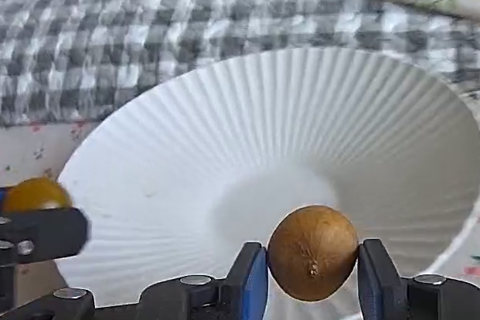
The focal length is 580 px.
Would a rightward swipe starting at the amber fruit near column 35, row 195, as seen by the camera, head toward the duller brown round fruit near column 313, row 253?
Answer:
yes
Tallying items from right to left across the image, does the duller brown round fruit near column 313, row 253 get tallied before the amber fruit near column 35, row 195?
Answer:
yes
